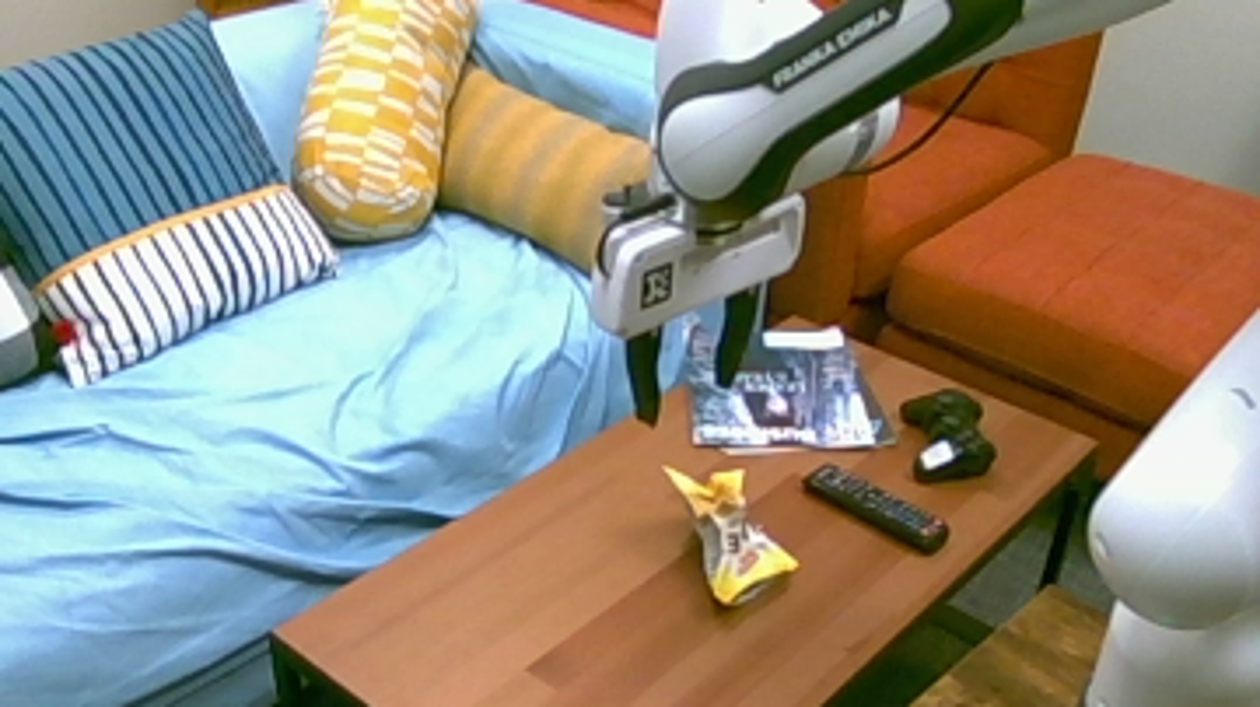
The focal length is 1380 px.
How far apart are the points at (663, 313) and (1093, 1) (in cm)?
38.9
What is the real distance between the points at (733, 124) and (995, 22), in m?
0.16
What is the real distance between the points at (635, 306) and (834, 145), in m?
0.20
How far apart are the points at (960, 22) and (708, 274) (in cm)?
34.3
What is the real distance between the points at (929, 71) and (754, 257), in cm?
32.9
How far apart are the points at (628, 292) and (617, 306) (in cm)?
1.2
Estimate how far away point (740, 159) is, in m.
0.83
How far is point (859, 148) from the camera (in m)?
0.90
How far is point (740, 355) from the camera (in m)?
1.13
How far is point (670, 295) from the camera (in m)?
1.03
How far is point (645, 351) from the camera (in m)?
1.05
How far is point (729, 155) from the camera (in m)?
0.83
